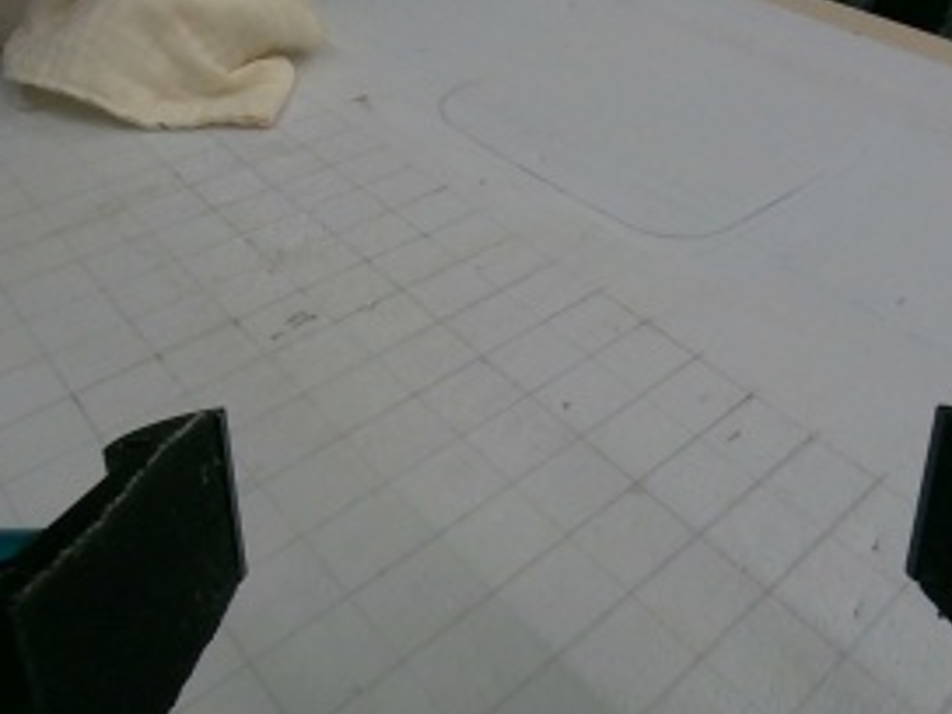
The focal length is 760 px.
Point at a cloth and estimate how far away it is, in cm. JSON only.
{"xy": [166, 54], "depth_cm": 30.8}
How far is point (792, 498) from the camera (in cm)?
18.3
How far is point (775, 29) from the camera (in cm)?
39.0
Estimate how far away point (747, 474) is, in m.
0.188
